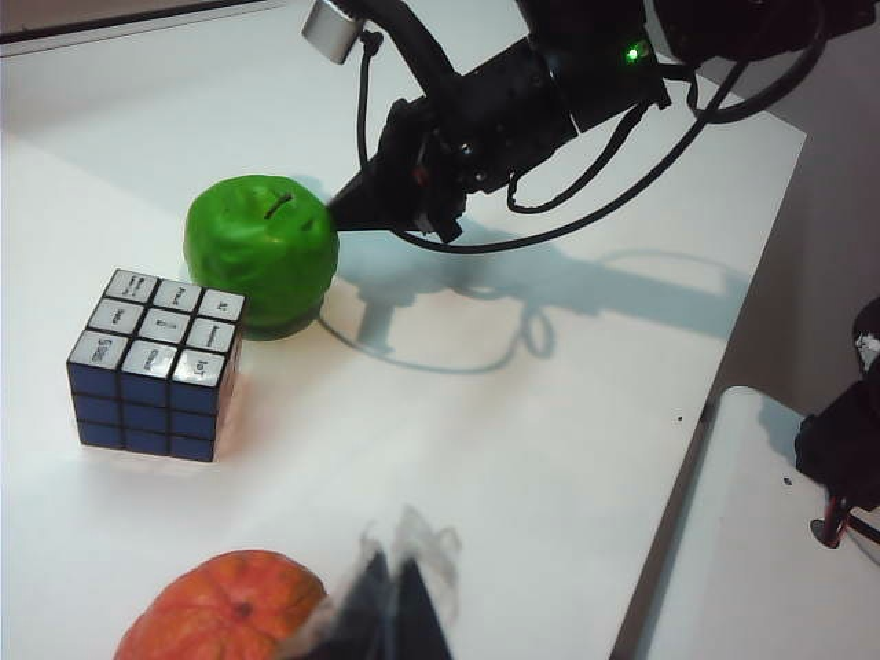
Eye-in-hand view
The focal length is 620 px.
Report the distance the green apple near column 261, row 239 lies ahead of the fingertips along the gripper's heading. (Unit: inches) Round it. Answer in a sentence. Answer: In the gripper's forward direction, the gap from the tips to the green apple near column 261, row 239 measures 9 inches.
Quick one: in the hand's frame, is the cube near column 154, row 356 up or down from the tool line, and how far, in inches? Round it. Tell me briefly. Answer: Shift 2 inches down.
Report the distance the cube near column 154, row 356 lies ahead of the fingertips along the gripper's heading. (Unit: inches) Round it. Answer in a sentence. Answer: In the gripper's forward direction, the gap from the tips to the cube near column 154, row 356 measures 6 inches.
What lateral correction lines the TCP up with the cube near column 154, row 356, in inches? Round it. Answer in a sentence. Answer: With respect to the gripper tips, the lateral displacement of the cube near column 154, row 356 is 4 inches left.
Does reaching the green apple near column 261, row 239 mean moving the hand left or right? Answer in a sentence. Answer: To center on the green apple near column 261, row 239, the arm must translate left.
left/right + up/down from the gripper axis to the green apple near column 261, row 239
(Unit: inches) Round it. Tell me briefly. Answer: It's 3 inches left and 1 inch down.
